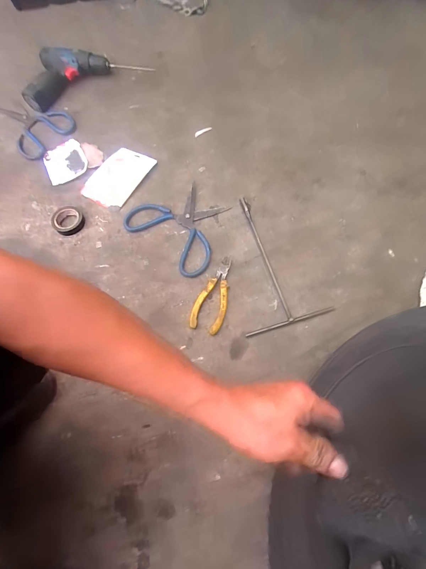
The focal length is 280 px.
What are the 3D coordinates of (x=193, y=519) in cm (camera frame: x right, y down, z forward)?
(-3.0, 35.8, 42.3)

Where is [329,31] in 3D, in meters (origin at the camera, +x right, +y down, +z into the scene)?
(0.326, -0.707, 0.773)

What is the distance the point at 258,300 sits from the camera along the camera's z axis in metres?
0.531

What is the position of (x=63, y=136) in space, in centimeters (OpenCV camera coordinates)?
(-37.3, -36.8, 69.1)

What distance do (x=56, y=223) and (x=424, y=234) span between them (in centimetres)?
77.8

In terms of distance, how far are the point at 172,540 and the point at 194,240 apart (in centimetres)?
49.9

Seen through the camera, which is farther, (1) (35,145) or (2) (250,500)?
(1) (35,145)

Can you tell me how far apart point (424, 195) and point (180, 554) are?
32.49 inches

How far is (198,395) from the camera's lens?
0.226 meters

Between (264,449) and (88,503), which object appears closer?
(264,449)

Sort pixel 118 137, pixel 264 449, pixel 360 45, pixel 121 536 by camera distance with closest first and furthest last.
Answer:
1. pixel 264 449
2. pixel 121 536
3. pixel 118 137
4. pixel 360 45

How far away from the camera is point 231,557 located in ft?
1.334

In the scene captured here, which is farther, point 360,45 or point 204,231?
point 360,45

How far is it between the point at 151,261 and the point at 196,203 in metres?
0.162

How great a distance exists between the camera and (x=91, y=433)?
467 mm

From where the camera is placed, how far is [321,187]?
2.032 ft

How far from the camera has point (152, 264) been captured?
1.821ft

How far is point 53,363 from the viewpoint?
8.51 inches

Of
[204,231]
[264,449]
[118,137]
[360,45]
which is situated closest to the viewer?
[264,449]

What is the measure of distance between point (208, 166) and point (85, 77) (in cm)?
45.0

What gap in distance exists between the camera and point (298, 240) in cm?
57.3

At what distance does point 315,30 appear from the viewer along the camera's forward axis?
77.0 centimetres

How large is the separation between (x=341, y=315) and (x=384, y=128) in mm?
494
